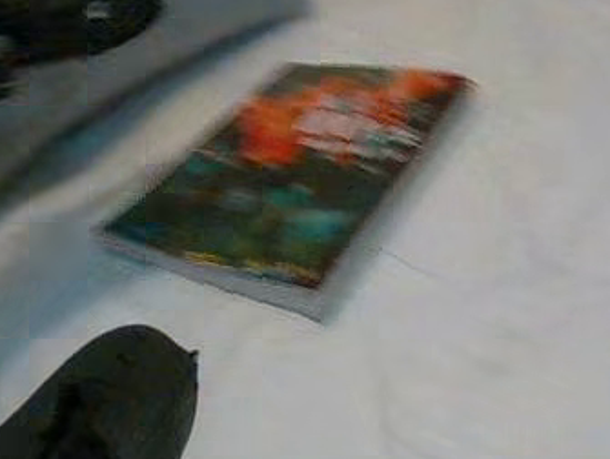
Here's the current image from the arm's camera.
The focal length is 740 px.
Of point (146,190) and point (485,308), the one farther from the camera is point (146,190).
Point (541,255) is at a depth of fourteen inches.
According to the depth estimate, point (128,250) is seventeen inches from the camera.
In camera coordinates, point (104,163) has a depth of twenty inches.
